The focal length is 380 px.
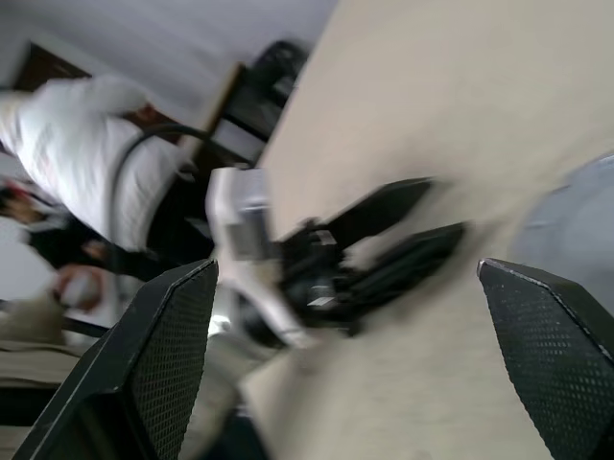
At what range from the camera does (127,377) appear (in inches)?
2.22

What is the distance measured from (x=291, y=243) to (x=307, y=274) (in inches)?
0.90

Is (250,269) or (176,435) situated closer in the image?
(176,435)

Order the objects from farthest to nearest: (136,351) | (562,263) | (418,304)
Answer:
(418,304)
(562,263)
(136,351)

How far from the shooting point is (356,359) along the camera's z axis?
0.812 ft

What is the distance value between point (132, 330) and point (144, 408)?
0.042ft

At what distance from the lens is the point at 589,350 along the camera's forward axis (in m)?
0.062

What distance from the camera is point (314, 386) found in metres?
0.272

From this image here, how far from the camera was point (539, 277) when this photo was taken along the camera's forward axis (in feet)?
0.255

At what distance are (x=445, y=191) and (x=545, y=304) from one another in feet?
0.594

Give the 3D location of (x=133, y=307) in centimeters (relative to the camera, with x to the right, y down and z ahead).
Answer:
(-3.2, 1.4, 7.1)

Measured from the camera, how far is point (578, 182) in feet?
0.573

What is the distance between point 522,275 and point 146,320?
7.7 cm

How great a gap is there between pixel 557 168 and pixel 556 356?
152 millimetres

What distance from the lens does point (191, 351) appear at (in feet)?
0.266

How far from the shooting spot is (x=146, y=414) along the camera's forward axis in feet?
0.197

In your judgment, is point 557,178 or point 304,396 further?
point 304,396

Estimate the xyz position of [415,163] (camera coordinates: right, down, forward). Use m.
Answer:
(0.085, -0.050, 0.283)

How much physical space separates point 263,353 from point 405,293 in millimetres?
94

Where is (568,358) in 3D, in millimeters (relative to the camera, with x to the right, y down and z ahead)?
(47, 23, 67)

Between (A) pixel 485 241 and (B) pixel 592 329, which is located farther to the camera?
(A) pixel 485 241

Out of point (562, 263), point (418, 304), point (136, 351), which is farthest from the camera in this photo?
point (418, 304)

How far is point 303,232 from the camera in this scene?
9.02 inches
